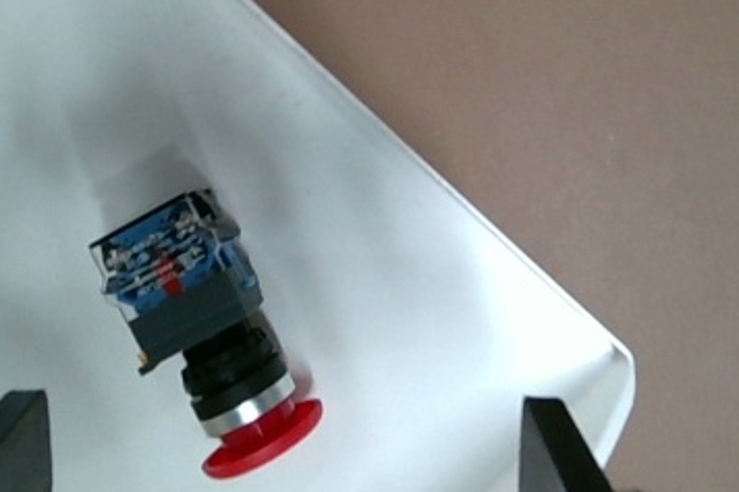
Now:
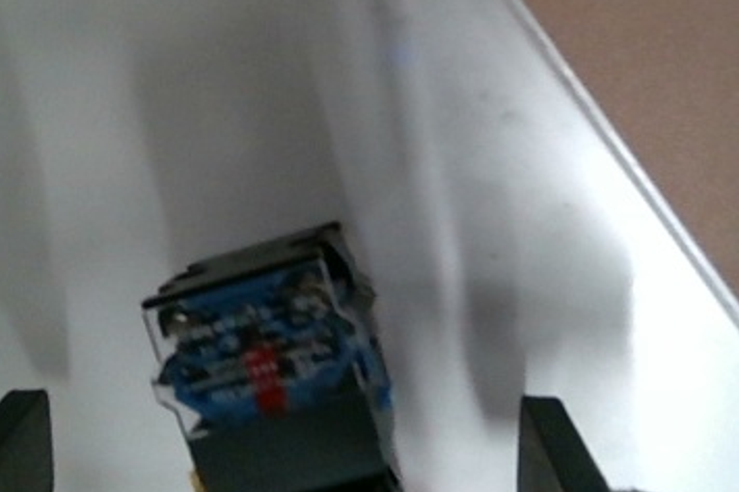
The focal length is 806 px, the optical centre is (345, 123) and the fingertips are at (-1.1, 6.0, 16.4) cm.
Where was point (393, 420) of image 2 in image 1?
[259, 297]
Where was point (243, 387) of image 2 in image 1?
[154, 283]
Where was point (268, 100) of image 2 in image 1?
[154, 121]
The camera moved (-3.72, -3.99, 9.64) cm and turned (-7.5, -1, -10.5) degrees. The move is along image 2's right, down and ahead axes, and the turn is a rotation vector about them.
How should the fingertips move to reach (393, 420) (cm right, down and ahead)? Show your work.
Same point in image 1: (259, 297)
Lens distortion: small
Corrected for the turn = (259, 297) rotated by (7.5, 1, 10.5) degrees = (254, 173)
Disparity in y = 173 - 420 = -247 px
Pixels from centre = 173 - 123 = 50 px
Depth = (focal length * move down - pixels from centre * move ahead) / disparity = (806 * (-3.99) - 50 * 9.64) / (-247) = (-3215.94 - 482) / (-247) = -3697.94 / (-247) = 15.0 cm
Right of the camera = (x - centre x) * depth / focal length = (393 - 345) * 15.0 / 806 = 0.9 cm
Down from the camera = (y - centre y) * depth / focal length = (420 - 123) * 15.0 / 806 = 5.5 cm
Offset = (right, down, depth) - fingertips = (0.9, 5.5, 15.0) - (-1.1, 6.0, 16.4) = (2.0, -0.5, -1.4) cm
Between the fingers? yes
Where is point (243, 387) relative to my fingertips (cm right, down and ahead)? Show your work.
Same point in image 1: (154, 283)
Lens distortion: small
Corrected for the turn = (154, 283) rotated by (7.5, 1, 10.5) degrees = (155, 140)
Disparity in y = 140 - 387 = -247 px
Pixels from centre = 140 - 123 = 17 px
Depth = (focal length * move down - pixels from centre * move ahead) / disparity = (806 * (-3.99) - 17 * 9.64) / (-247) = (-3215.94 - 163.88) / (-247) = -3379.82 / (-247) = 13.7 cm
Right of the camera = (x - centre x) * depth / focal length = (243 - 345) * 13.7 / 806 = -1.7 cm
Down from the camera = (y - centre y) * depth / focal length = (387 - 123) * 13.7 / 806 = 4.5 cm
Offset = (right, down, depth) - fingertips = (-1.7, 4.5, 13.7) - (-1.1, 6.0, 16.4) = (-0.6, -1.5, -2.7) cm
Between the fingers? maybe
